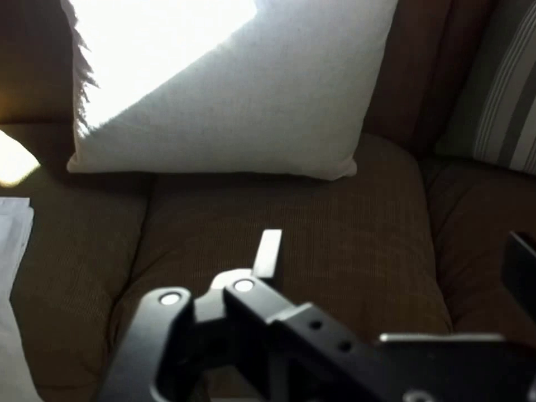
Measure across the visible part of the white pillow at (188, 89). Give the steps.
True size ~ 38.9 cm
Edges: (74, 89), (372, 89)
Size in pixels = 372 - 74 = 298 px
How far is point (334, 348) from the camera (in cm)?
8.4
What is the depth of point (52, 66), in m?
0.74
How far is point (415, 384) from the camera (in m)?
0.07
